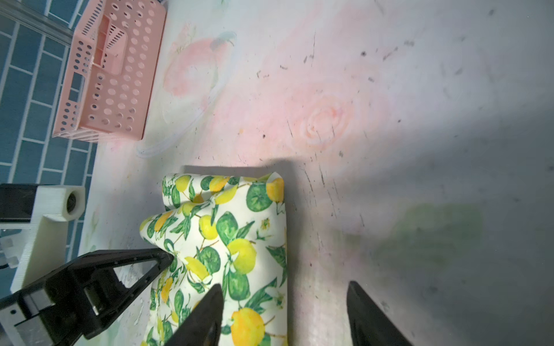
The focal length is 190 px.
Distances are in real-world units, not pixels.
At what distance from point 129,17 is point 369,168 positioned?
0.43 metres

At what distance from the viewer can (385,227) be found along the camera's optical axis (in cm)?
11.3

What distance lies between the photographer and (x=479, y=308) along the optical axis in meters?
0.09

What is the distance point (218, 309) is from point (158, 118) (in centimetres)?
33.7

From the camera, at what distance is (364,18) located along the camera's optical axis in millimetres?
138

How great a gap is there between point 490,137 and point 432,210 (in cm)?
4.1

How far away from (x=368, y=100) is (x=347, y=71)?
0.03 metres

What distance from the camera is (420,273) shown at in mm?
101

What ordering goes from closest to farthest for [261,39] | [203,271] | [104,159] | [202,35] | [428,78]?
[428,78] → [203,271] → [261,39] → [202,35] → [104,159]

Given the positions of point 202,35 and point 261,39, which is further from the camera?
point 202,35

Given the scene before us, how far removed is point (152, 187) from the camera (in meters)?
0.30

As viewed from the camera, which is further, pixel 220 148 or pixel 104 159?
pixel 104 159

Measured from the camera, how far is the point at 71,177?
1.786 feet

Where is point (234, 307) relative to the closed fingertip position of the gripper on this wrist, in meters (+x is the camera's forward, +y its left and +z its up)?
(0.031, 0.029, -0.025)

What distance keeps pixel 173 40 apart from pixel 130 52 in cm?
7.0

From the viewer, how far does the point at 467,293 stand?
0.09 meters

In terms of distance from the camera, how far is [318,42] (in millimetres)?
158

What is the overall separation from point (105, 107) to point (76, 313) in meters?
0.27

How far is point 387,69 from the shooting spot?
12.5cm

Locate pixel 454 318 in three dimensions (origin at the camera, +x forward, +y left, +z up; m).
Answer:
(0.092, -0.082, -0.061)

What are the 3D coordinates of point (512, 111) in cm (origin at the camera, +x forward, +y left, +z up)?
(9.1, -10.7, 3.1)

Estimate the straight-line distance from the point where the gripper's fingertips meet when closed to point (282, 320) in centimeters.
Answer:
4.4

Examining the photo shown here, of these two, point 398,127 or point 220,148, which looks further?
point 220,148

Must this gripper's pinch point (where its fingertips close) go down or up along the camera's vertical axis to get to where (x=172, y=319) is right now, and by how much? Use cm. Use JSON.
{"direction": "down", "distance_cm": 6.8}

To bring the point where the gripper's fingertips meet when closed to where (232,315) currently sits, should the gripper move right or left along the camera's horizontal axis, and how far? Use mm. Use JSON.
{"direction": "left", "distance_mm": 31}

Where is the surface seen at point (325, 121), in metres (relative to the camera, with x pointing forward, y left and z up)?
(0.145, -0.033, 0.041)

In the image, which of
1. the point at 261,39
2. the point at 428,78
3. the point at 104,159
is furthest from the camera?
the point at 104,159
